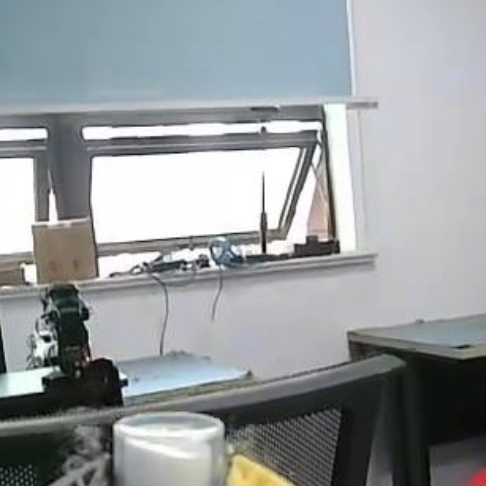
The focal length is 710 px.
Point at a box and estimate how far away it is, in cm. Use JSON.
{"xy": [64, 244], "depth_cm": 184.9}
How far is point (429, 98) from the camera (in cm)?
219.4
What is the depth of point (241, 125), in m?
2.110
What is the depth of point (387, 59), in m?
2.148
